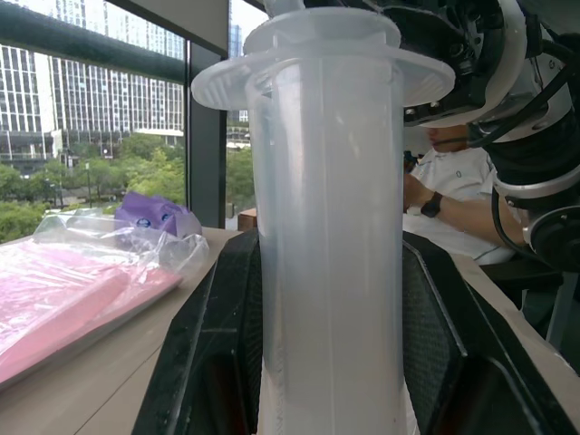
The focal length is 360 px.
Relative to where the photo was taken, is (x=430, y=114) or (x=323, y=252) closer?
(x=323, y=252)

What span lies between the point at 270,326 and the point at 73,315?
0.298 m

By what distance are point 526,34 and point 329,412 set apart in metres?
0.187

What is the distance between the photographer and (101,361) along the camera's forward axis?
0.296 m

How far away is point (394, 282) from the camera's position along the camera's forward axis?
0.257ft

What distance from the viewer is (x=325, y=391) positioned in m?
0.081

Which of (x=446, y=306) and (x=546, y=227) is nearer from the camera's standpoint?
(x=446, y=306)

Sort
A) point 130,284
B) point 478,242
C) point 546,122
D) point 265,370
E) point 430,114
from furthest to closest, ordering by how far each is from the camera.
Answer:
point 478,242 → point 130,284 → point 546,122 → point 430,114 → point 265,370

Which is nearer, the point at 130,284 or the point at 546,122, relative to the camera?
the point at 546,122

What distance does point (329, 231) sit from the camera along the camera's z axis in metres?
0.075

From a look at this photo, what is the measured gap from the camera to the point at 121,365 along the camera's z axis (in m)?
0.295

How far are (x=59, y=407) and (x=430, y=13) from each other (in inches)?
12.48

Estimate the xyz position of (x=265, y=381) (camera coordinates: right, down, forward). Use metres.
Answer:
(-0.006, 0.039, 0.087)

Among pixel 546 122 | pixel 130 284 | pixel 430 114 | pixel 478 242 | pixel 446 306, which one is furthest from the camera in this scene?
pixel 478 242

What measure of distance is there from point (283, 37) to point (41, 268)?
1.347 feet

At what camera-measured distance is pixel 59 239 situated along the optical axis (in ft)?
1.486

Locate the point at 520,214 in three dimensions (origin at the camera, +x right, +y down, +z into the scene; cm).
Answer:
(18.4, -0.5, 28.7)

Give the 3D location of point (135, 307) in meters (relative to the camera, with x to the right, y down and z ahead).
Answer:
(-0.156, 0.088, 0.361)

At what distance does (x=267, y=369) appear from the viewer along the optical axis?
0.086 meters

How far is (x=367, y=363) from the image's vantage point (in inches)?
3.09

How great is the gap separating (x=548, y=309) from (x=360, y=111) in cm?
103.4

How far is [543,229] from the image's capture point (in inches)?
10.66

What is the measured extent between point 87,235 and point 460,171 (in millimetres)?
889
